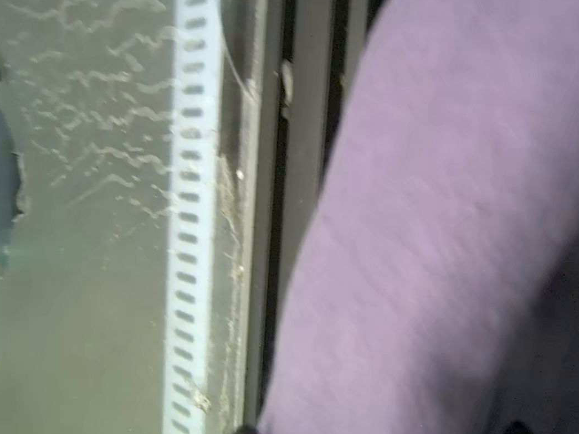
Pixel [3, 176] and pixel [184, 87] differ in depth, and the closer of them is pixel [184, 87].
Pixel [4, 4] and pixel [174, 211] differ in depth, and the closer of them is pixel [174, 211].
Pixel [250, 106] and pixel [18, 182] differ in depth, and the closer of them is pixel [250, 106].
Straight-line distance, pixel [18, 182] to pixel [174, 211]: 231 millimetres.
The estimated distance from pixel [184, 87] to pixel [4, 4] is 278 millimetres.
The Euclidean distance from pixel [250, 106] to pixel [131, 381] measures 191 millimetres.
